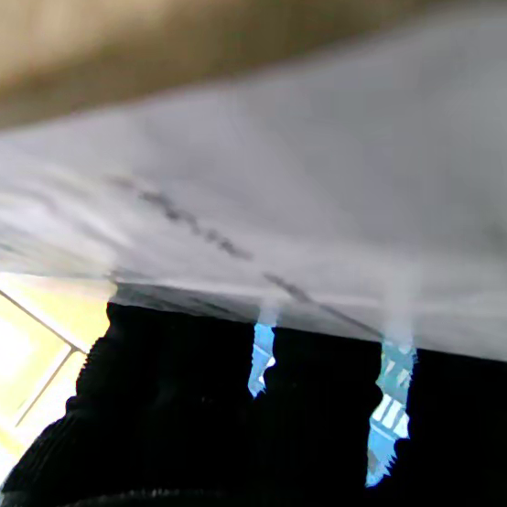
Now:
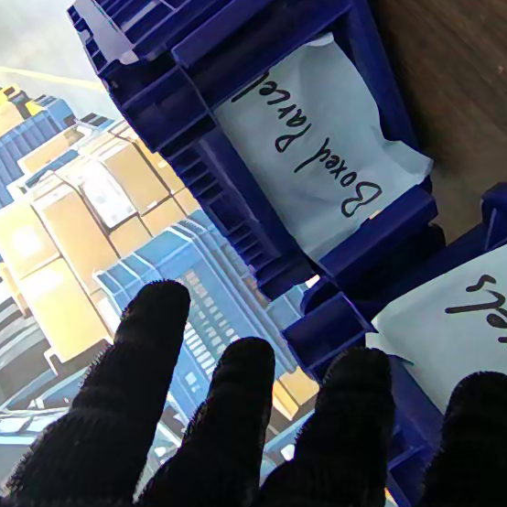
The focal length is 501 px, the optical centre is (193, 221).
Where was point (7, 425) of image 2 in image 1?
out of view
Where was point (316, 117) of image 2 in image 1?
out of view
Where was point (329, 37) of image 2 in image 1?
out of view
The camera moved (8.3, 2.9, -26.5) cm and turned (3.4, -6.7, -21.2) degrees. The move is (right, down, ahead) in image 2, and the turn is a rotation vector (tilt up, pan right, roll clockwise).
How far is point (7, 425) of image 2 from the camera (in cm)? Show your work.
Same point in image 1: out of view, so can't triangulate
Depth by eye ≈ 49.3 cm
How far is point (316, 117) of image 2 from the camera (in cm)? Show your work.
Same point in image 1: out of view, so can't triangulate
Depth by eye ≈ 30.1 cm
